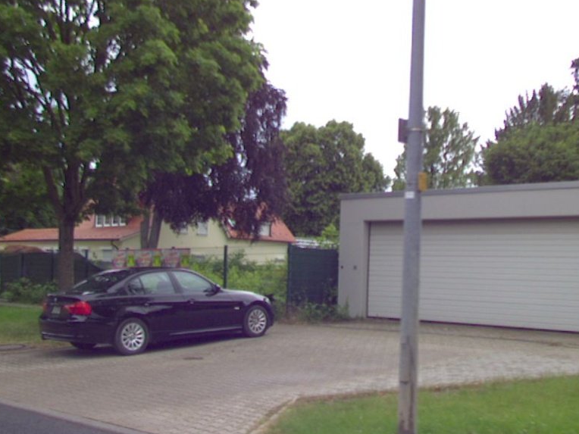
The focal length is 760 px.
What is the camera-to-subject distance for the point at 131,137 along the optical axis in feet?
45.5

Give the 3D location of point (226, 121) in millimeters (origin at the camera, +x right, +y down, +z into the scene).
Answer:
(-1340, -1954, 16240)

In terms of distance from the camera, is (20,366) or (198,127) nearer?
(20,366)

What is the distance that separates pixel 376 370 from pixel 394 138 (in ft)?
18.0

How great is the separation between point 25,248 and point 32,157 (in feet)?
159

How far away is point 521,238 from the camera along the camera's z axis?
16.3 metres

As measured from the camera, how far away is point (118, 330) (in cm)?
1236

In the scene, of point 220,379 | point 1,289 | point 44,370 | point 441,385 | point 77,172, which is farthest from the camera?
point 1,289

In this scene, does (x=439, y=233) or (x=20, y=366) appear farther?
(x=439, y=233)

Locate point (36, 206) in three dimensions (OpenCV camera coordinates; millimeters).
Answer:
(-5691, -219, 17286)

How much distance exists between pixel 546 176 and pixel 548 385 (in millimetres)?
15666

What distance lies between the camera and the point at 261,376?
1046 centimetres

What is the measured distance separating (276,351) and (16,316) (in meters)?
12.5

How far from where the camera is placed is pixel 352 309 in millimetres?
18785

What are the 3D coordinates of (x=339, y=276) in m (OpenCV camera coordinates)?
(1.27, 1.46, 19.12)

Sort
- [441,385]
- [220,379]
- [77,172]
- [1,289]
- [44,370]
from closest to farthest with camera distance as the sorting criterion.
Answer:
[441,385], [220,379], [44,370], [77,172], [1,289]

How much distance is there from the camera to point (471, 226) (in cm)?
1710

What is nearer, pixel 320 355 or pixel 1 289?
pixel 320 355

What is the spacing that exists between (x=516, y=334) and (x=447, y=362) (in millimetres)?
5255

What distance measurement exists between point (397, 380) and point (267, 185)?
35826 mm

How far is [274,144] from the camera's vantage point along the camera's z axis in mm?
44393

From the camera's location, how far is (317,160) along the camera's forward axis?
231 ft

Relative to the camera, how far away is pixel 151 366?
39.6 feet
